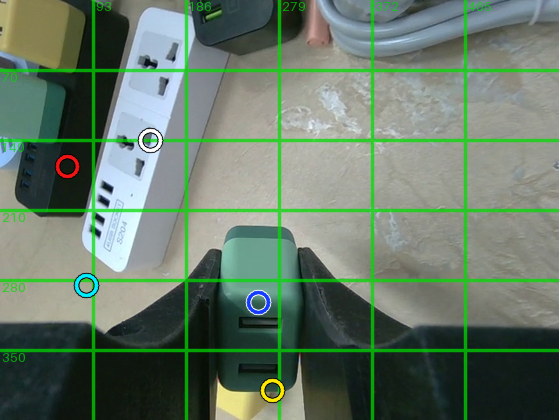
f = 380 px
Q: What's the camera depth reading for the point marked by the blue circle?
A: 10.5 centimetres.
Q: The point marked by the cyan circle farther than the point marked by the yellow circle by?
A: 18.0 centimetres.
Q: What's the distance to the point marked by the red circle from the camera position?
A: 27.1 centimetres.
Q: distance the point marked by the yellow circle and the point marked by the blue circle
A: 3.2 centimetres.
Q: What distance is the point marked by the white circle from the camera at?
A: 22.0 centimetres.
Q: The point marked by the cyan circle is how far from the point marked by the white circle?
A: 14.9 centimetres.
